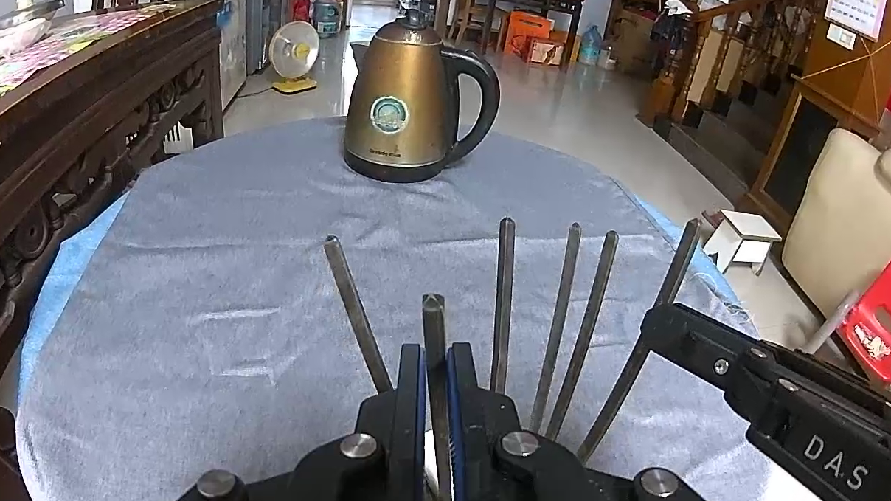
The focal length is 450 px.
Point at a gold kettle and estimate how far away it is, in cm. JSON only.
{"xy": [401, 119], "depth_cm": 59.7}
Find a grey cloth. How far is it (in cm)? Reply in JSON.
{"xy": [200, 345], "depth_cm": 37.1}
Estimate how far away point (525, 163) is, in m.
0.76
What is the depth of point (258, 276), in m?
0.46
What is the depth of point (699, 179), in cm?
248.6
